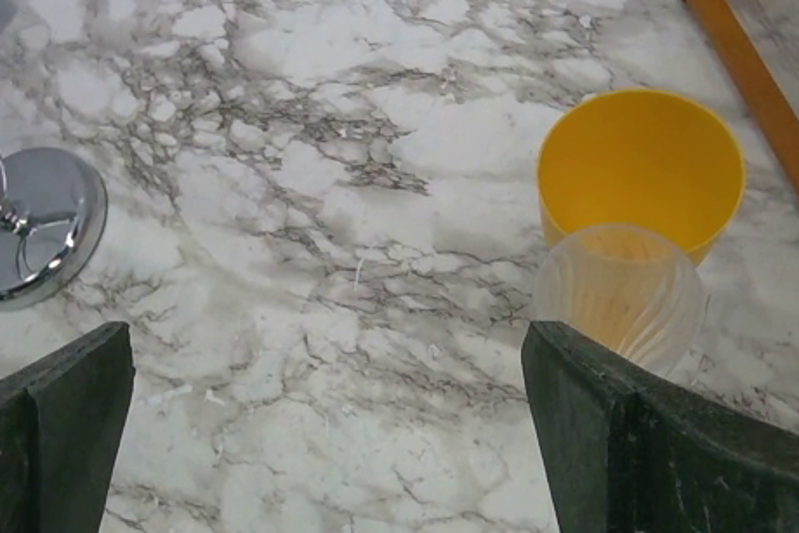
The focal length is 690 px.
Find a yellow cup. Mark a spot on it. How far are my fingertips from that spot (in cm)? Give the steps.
Where the fingertips would meet: at (328, 333), depth: about 14.9 cm
Yellow cup: at (643, 158), depth: about 31.5 cm
Forward = object depth - fingertip depth = 31.5 - 14.9 = 16.6 cm
Right of the fingertips: about 13.8 cm
Down from the fingertips: about -6.0 cm
Distance = sqrt(forward^2 + right^2 + down^2) = sqrt(16.6^2 + 13.8^2 + (-6.0)^2) = 22.4 cm
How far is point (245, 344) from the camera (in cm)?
48.2
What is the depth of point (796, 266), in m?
0.409
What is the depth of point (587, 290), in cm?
23.5
